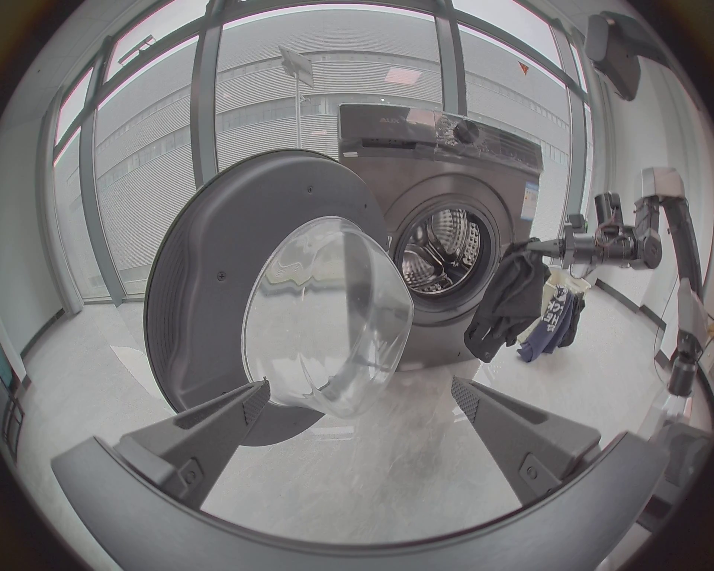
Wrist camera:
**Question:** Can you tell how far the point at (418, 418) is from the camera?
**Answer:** 550 mm, roughly.

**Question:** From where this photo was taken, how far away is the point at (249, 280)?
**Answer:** 164 mm from the camera.

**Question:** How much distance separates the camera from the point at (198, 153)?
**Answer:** Roughly 749 mm.

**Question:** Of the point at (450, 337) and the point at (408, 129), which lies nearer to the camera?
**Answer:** The point at (408, 129) is closer.

